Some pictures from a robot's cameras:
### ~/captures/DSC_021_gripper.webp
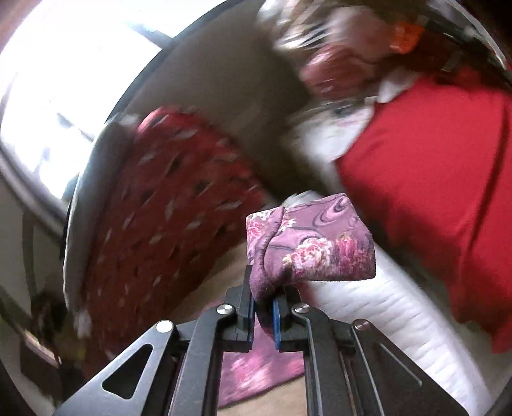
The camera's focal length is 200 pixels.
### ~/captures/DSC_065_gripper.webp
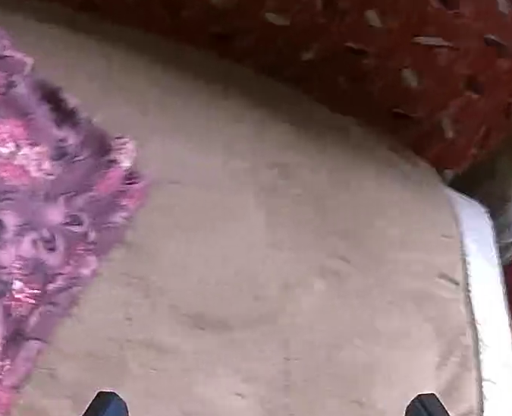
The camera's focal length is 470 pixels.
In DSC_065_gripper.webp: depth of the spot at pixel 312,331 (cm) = 30
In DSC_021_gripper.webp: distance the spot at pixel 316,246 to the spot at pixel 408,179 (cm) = 22
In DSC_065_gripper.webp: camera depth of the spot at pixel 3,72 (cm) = 38
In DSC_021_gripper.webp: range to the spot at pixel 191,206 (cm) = 41
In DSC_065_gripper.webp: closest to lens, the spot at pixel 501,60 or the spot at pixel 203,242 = spot at pixel 203,242
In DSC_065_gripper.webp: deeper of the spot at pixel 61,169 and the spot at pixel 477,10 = spot at pixel 477,10
